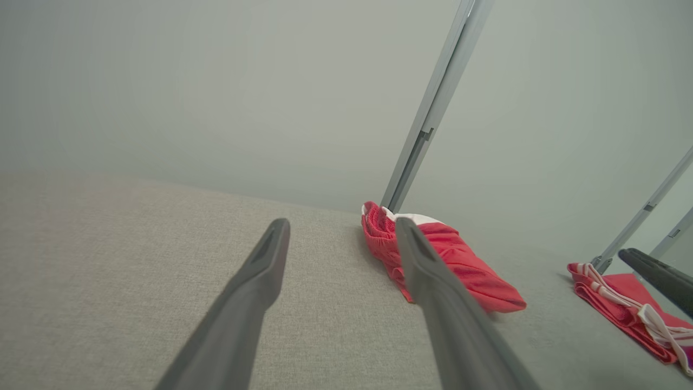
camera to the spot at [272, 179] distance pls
~66.9 cm.
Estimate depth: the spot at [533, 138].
~73.7 cm.
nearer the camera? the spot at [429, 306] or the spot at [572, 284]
The spot at [429, 306].
